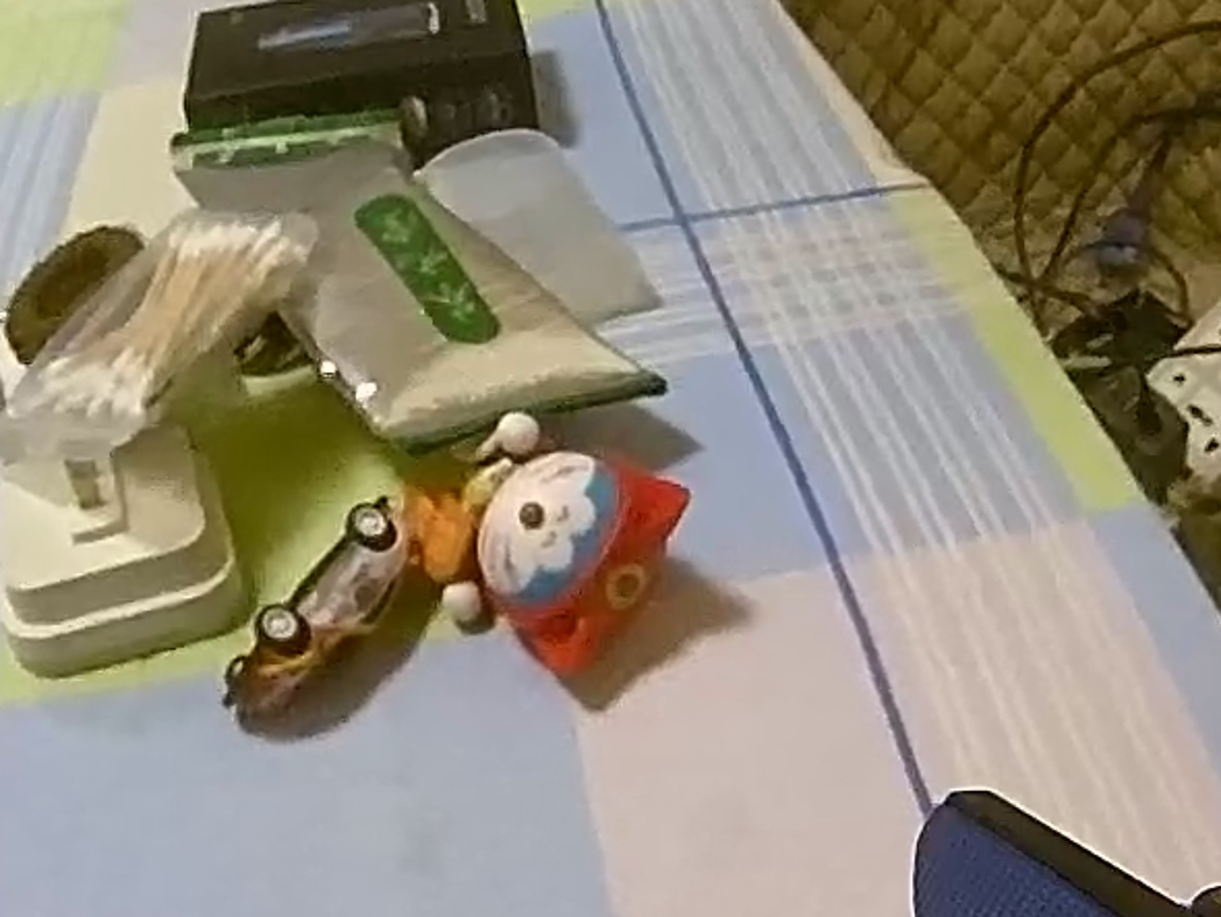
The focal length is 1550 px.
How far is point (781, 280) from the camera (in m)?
0.49
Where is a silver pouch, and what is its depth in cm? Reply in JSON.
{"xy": [460, 323], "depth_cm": 41.3}
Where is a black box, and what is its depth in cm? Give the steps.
Position in the image: (365, 44)
Edges: (183, 102), (527, 53)
Span in pixels = √((527 − 183)² + (102 − 53)²) = 347 px
Physical span ≈ 12.4 cm
Depth = focal length × physical span / span in pixels = 1550 × 12.4 / 347 = 55.4 cm
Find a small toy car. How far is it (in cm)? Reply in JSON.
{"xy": [323, 615], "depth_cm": 36.6}
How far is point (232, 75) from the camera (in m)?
0.55
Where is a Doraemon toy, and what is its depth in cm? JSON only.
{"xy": [576, 541], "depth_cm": 35.1}
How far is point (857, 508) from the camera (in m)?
0.40
